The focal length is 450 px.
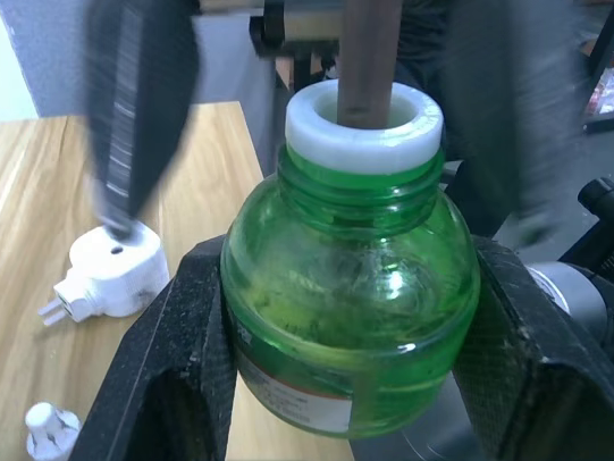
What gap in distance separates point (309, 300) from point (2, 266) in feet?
1.18

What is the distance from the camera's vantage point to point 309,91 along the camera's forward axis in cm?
6.7

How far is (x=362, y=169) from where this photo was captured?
57mm

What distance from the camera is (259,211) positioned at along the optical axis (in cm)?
7.0

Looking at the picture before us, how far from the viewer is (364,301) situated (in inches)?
2.45

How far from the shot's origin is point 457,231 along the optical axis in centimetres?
7.1

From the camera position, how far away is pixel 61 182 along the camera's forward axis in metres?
0.42

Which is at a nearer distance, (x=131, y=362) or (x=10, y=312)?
(x=131, y=362)

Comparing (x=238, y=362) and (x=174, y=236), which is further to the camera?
(x=174, y=236)

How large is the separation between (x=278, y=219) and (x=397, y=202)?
1.8 centimetres

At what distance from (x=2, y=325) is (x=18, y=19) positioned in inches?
19.99

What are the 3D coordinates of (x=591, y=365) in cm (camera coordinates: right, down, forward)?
(3.7, 1.7, 5.9)

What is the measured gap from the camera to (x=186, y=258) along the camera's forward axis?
0.08 meters

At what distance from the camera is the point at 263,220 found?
0.226ft

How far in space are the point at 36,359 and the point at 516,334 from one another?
0.30m

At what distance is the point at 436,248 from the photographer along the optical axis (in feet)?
0.22

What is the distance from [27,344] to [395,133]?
31.0 centimetres

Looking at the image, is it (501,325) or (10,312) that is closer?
(501,325)

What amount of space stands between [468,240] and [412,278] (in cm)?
1.5

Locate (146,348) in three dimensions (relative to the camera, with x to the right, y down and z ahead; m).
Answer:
(-0.022, 0.016, 0.062)

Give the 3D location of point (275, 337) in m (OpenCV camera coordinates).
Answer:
(-0.005, 0.015, 0.065)
